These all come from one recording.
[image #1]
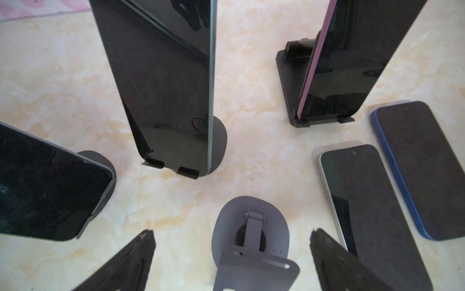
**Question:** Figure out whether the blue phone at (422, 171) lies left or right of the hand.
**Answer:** To bring the tool in line with the blue phone at (422, 171), nudge it right.

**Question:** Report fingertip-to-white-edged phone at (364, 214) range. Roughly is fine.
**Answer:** From the end effector fingertips to the white-edged phone at (364, 214) it is 7 inches.

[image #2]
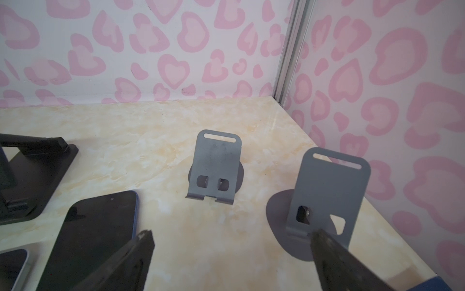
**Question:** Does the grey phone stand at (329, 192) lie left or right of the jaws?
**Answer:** With the gripper as reference, the grey phone stand at (329, 192) sits to the right.

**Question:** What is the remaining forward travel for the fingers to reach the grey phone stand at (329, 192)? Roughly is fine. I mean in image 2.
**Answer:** The axial distance from the jaws to the grey phone stand at (329, 192) is 2 inches.

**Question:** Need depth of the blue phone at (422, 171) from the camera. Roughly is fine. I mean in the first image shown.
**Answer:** The blue phone at (422, 171) sits 7 inches from the camera.

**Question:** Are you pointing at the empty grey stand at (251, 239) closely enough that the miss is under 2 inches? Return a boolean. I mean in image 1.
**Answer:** False

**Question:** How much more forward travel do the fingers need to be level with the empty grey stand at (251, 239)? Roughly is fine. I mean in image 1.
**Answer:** Along the gripper's pointing direction, the empty grey stand at (251, 239) lies ahead of the fingertips by 2 inches.

